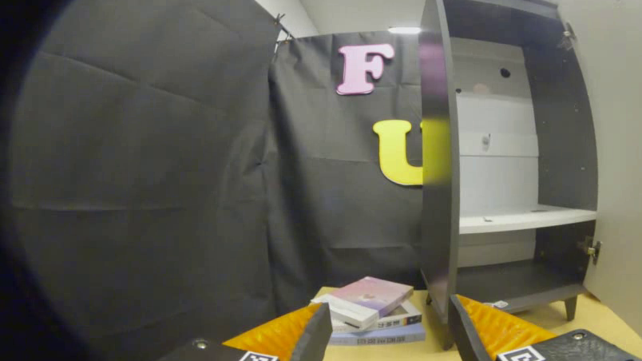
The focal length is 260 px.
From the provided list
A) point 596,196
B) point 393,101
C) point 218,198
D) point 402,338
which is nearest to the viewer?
point 596,196

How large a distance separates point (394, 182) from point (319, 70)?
74.1cm

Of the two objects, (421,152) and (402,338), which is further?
(421,152)

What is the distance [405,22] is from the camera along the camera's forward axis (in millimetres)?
2442

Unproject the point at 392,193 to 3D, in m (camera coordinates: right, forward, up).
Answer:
(0.279, 0.973, -0.061)

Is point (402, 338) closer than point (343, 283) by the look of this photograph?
Yes

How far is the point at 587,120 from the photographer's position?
0.321 m

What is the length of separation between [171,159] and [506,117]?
1.054 metres

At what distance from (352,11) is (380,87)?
216.3cm

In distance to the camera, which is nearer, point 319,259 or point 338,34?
point 319,259

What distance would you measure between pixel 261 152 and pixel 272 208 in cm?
27.2

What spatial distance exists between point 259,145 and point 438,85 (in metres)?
0.824

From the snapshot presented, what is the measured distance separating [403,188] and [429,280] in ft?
1.628

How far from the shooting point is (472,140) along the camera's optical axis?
2.057ft

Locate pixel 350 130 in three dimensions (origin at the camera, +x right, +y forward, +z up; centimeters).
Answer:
(12.1, 106.9, 24.3)

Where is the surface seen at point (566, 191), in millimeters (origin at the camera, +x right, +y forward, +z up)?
(622, 428, -45)

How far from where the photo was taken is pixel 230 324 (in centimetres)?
78.2

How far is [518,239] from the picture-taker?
56.4 centimetres

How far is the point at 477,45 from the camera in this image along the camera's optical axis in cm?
62.7

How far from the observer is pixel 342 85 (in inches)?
44.88

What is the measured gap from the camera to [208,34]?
0.799 metres

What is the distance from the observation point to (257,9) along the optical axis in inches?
42.42

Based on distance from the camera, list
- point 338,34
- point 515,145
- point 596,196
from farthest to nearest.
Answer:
1. point 338,34
2. point 515,145
3. point 596,196
